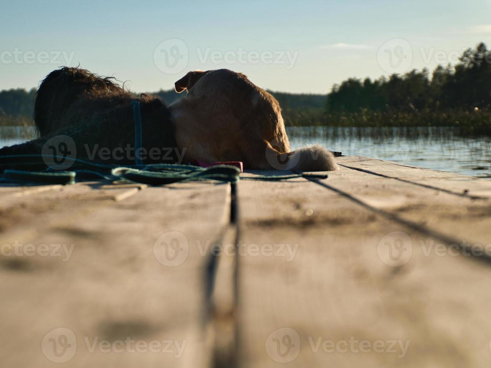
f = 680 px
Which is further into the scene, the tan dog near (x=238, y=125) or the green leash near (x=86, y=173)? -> The tan dog.
